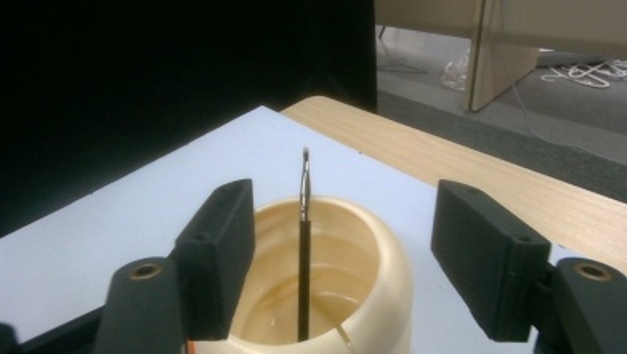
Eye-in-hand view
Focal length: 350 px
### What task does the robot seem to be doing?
Handling a thin tool at a container

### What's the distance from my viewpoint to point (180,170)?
About 41.0 cm.

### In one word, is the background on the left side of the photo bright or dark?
Dark

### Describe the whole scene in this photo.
A cream-coloured round container with a thin, dark-handled tool standing in it sits on a pale surface between two black gripper fingers. A light wood tabletop edge is visible beyond it. In the background there is a dark area on the left, and grey carpet with white cables on the right.

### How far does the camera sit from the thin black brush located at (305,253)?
About 18.1 cm.

